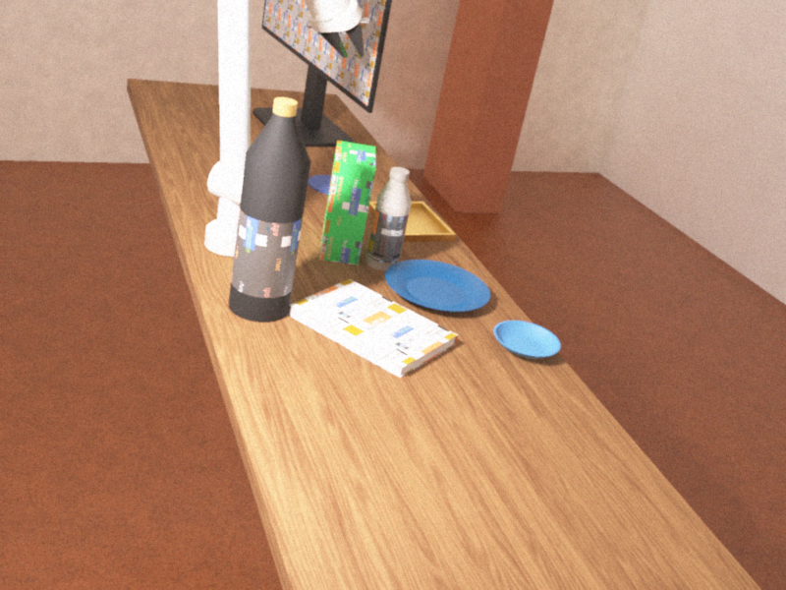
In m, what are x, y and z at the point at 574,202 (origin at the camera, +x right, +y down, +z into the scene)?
(0.863, -0.442, 4.549)

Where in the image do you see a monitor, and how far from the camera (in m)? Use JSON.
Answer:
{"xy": [327, 65], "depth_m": 1.978}

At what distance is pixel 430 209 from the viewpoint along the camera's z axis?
180.5cm

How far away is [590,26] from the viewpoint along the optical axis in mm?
4542

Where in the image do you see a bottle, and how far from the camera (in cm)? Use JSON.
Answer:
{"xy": [389, 221], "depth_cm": 153.1}

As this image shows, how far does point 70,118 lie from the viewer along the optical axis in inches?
149.70

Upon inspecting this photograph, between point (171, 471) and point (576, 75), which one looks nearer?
point (171, 471)

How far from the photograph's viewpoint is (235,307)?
1357 millimetres

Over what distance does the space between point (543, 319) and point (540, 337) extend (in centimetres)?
199.7

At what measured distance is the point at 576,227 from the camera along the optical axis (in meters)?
4.262

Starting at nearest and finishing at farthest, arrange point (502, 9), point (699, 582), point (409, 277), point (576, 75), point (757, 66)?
point (699, 582) → point (409, 277) → point (502, 9) → point (757, 66) → point (576, 75)

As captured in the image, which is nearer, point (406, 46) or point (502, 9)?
point (502, 9)

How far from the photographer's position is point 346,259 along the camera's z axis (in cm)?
156.6

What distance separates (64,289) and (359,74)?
155.1cm

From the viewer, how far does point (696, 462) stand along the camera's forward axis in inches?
109.85

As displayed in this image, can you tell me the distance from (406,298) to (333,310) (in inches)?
5.14

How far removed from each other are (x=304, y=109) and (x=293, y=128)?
0.889 m

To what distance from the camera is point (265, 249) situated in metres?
1.301

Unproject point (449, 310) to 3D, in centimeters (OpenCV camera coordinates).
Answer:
(8.6, 2.3, 145.5)
